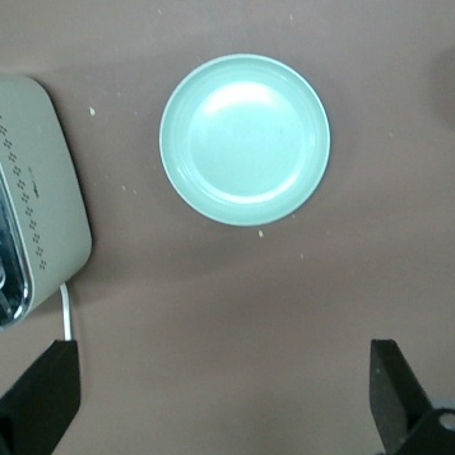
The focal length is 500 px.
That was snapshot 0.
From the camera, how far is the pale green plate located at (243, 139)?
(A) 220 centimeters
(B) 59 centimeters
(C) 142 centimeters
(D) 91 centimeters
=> B
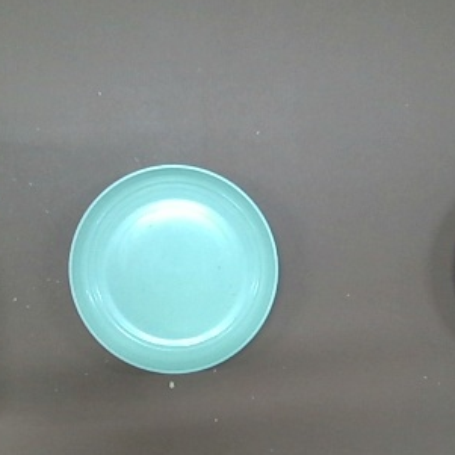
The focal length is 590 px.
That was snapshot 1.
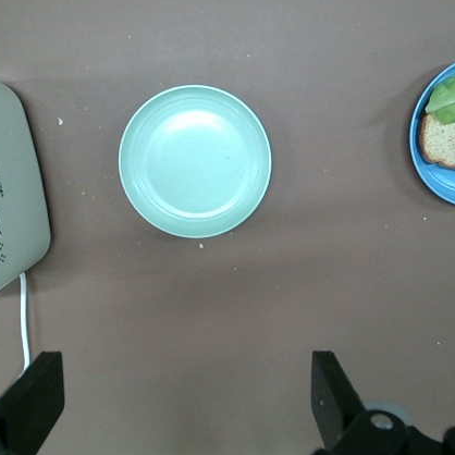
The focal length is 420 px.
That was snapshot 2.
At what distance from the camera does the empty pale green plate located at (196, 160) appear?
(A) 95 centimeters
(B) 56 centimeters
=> B
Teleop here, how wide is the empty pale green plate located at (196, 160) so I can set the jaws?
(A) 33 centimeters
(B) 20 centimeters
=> B
